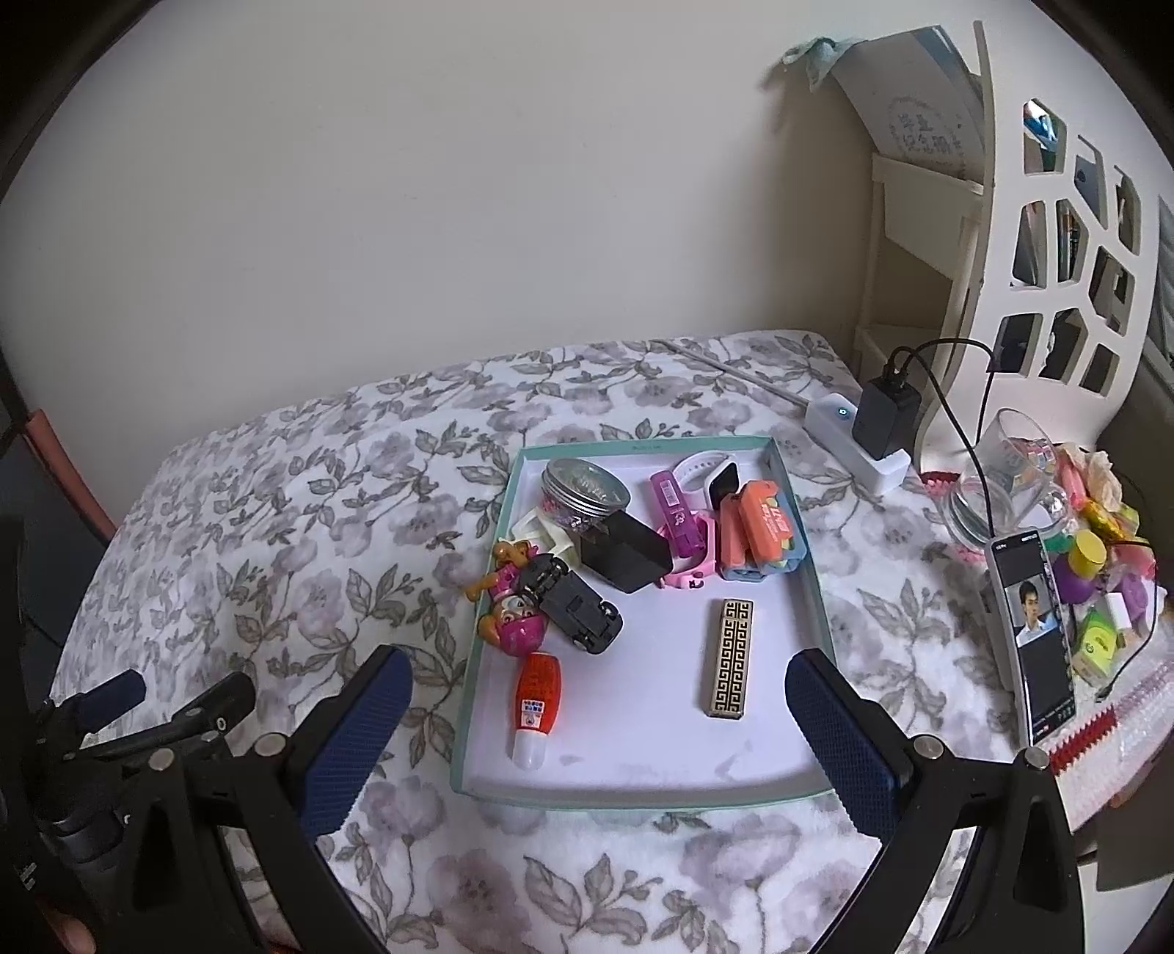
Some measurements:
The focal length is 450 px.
Question: With the shallow teal-rimmed tray at column 813, row 604 as the goal, is the required motion of the black toy car to the left or to the right in the image?
Answer: Right.

Question: In the picture, would the pink doll toy be moved right or left to get to the shallow teal-rimmed tray at column 813, row 604?
Answer: Right.

Question: Is the metal tin at column 585, row 489 to the left or right of the orange case at column 767, row 525 in the image?
Answer: Left.

Question: Toward the pink doll toy: must the gold patterned bar shift left or right in the frame?
Answer: Left.

